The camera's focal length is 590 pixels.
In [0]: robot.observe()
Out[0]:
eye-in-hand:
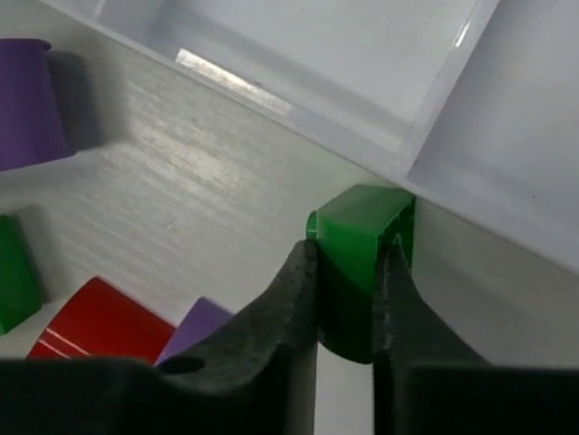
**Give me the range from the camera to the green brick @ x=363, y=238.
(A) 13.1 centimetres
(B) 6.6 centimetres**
A

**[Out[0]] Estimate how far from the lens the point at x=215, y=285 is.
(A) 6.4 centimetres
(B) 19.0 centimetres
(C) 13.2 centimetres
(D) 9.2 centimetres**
B

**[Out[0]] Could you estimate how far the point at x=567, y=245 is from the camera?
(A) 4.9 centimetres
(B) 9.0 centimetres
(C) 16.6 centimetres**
C

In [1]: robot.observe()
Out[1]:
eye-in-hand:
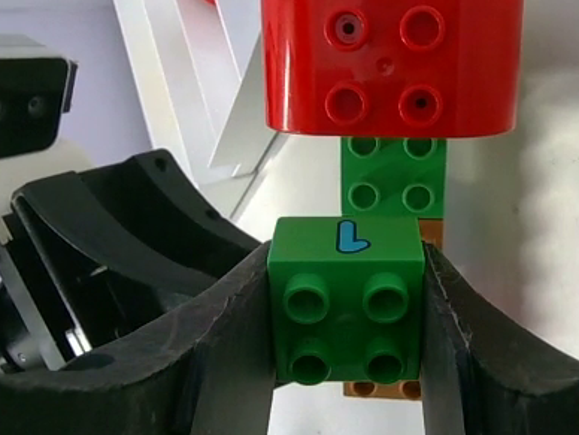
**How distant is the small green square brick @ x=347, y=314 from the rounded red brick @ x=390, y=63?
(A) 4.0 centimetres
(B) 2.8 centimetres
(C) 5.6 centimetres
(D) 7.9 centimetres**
C

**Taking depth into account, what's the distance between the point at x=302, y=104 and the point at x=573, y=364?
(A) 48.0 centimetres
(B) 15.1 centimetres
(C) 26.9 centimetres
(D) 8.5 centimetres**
D

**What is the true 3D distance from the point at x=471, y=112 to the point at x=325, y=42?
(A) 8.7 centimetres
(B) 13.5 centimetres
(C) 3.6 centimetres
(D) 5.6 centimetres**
C

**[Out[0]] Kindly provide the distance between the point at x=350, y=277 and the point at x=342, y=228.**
1.1 centimetres.

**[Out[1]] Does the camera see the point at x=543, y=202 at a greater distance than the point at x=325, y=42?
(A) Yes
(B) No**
A

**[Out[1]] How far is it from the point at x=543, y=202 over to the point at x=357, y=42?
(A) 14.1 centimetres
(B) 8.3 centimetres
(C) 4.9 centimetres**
B

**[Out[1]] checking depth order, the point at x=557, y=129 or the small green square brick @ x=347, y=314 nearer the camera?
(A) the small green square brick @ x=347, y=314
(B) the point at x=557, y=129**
A

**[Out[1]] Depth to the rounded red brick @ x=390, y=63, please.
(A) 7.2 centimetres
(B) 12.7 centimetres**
B

